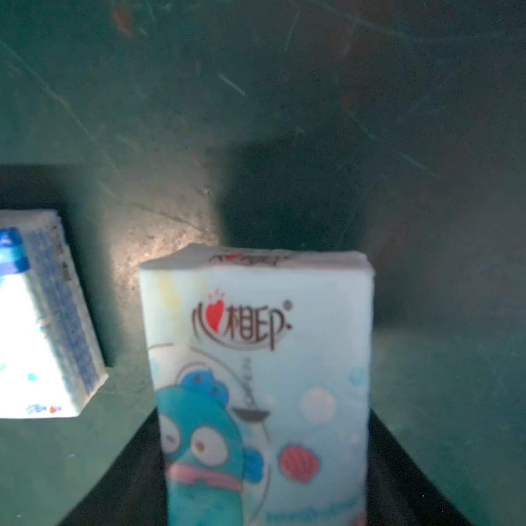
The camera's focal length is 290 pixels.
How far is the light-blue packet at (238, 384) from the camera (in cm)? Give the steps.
Physical span: about 4.8 cm
Edges: (153, 384), (369, 384)
Span in the image = 369 - 153 = 216 px
Depth = focal length * physical span / span in the image = 290 * 4.8 / 216 = 6.4 cm
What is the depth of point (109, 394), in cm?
14.3
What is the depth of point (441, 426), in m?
0.129
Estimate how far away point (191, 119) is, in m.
0.093
